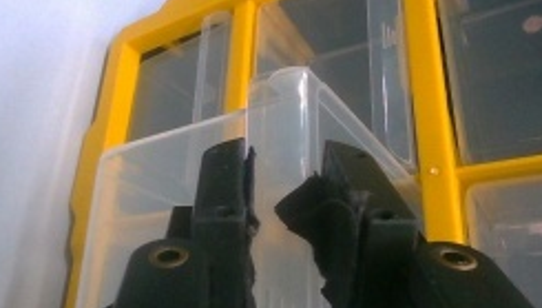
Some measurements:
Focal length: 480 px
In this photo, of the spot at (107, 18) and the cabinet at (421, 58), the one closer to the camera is the cabinet at (421, 58).
